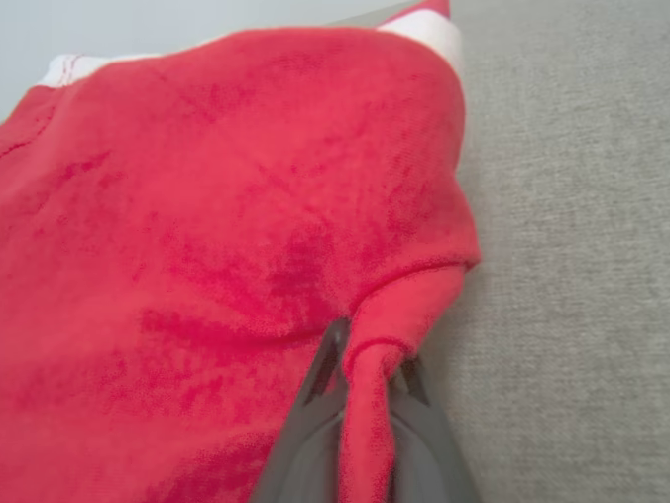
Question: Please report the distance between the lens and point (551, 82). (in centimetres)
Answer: 17 centimetres.

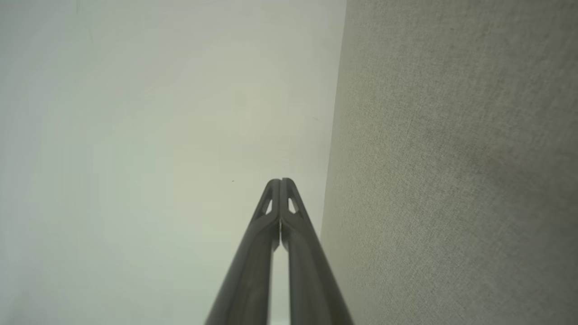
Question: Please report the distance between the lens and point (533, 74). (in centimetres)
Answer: 10 centimetres.

